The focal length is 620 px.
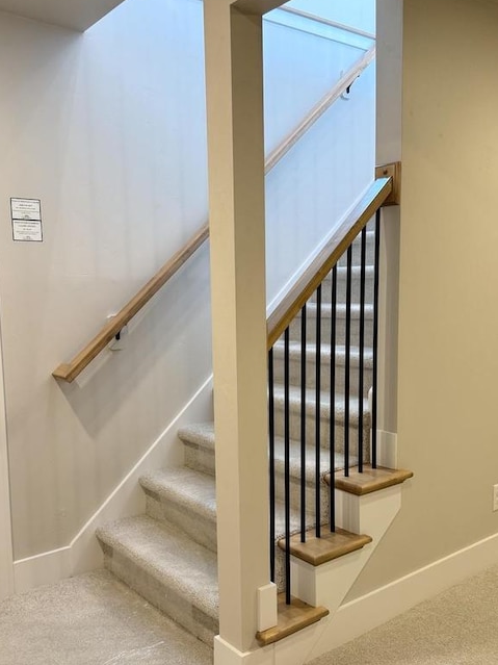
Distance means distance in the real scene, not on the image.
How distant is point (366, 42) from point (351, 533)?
2.98 meters

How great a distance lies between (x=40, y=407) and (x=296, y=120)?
2078mm

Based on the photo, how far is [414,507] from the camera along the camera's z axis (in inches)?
92.6

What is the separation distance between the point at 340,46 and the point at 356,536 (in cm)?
281

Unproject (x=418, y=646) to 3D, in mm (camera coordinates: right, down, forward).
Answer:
(577, 1070, 2104)

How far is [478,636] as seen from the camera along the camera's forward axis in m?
2.16

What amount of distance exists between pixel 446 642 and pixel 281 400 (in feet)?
3.66

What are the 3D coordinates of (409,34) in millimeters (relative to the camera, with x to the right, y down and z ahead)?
(548, -1020, 2223)

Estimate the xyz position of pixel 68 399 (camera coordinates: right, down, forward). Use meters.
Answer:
(-0.76, 0.28, 2.58)

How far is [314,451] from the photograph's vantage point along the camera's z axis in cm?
250

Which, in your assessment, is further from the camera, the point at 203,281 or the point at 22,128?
the point at 203,281

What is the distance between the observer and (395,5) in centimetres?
221

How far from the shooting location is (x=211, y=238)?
1866 mm

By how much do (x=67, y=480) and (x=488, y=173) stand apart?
83.8 inches

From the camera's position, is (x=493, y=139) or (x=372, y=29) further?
(x=372, y=29)

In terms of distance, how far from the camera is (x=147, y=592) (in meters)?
2.39

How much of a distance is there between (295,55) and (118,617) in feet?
9.58

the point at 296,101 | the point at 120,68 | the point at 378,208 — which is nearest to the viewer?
the point at 378,208

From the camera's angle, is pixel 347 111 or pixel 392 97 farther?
pixel 347 111

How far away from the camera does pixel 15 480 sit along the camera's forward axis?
244 cm

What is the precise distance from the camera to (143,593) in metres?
2.41

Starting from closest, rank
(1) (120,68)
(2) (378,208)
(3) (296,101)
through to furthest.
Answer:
(2) (378,208), (1) (120,68), (3) (296,101)

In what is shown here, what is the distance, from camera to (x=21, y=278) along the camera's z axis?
7.98 feet
